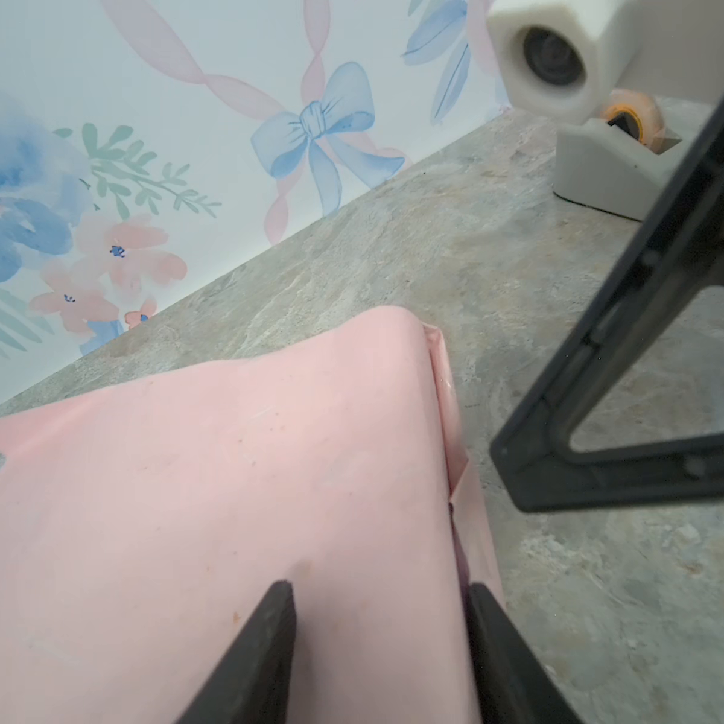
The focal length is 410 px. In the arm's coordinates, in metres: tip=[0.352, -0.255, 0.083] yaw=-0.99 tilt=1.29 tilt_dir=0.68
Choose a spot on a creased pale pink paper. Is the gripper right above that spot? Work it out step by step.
Creased pale pink paper: at (184, 486)
Going straight down, the gripper lands at: (379, 606)
Error right in the picture ~ -0.064 m
Error up in the picture ~ 0.039 m
Picture right, in the arm's axes = (cos(yaw), sin(yaw)) = (cos(-0.99), sin(-0.99)) = (0.549, -0.836)
Picture up, in the arm's axes = (-sin(yaw), cos(yaw)) = (0.836, 0.549)
Move = error right * picture right + error up * picture up = -0.064 * (0.549, -0.836) + 0.039 * (0.836, 0.549) = (-0.003, 0.075) m
New position = tip + move = (0.352, -0.255) + (-0.003, 0.075) = (0.349, -0.180) m
Length of the move = sqrt((-0.003)**2 + 0.075**2) = 0.075 m
Lined up (within 0.02 m)? 0.075 >= 0.02, so no
